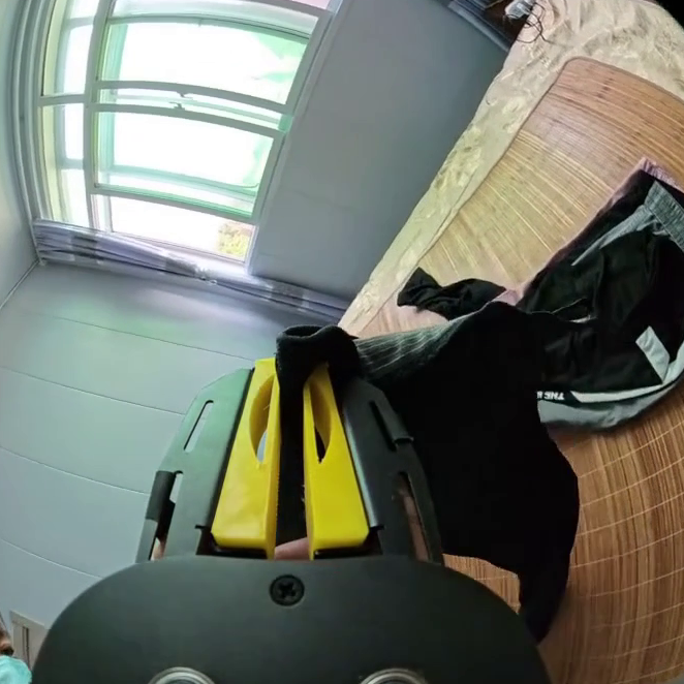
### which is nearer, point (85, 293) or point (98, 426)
Looking at point (85, 293) and point (98, 426), what sits nearer the lens is point (98, 426).

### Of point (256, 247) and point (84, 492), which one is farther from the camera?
Of point (84, 492) and point (256, 247), the more remote from the camera is point (256, 247).

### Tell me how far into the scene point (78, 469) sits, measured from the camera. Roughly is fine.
Looking through the camera, point (78, 469) is about 1.1 metres away.

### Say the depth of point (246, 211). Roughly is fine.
By my estimate, point (246, 211) is 2.0 metres from the camera.

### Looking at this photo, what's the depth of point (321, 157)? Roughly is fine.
Along the camera's viewing axis, point (321, 157) is 1.6 metres out.

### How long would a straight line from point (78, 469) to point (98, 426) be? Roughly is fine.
The direct distance between point (78, 469) and point (98, 426) works out to 0.3 metres.

